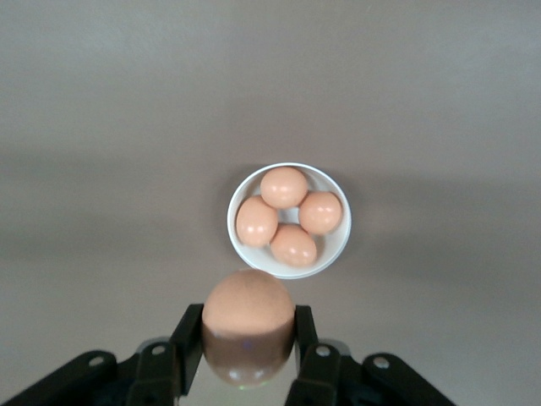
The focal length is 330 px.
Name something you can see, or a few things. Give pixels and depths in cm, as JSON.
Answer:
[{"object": "egg", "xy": [247, 325], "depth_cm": 13.2}, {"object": "bowl", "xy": [237, 245], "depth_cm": 32.5}]

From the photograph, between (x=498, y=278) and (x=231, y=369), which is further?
(x=498, y=278)

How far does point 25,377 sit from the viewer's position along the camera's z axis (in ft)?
1.473

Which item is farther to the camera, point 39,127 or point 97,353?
point 39,127

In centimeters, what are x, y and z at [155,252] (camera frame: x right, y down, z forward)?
(-13.8, 5.7, 38.4)

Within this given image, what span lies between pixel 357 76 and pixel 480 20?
0.120 metres

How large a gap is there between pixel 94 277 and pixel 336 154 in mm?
323

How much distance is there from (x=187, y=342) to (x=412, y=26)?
327 millimetres

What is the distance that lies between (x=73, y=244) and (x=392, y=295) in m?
0.385

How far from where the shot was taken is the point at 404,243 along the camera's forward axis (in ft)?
1.214

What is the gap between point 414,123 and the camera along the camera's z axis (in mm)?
329

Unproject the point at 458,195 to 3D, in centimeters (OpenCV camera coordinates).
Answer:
(20.1, -0.9, 35.1)

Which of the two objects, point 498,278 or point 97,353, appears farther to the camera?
point 498,278

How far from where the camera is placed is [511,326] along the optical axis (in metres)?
0.399

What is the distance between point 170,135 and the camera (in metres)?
0.342

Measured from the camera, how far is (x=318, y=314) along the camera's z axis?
0.403 metres

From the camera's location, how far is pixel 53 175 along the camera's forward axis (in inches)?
14.14

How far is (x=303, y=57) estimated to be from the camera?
31.5cm
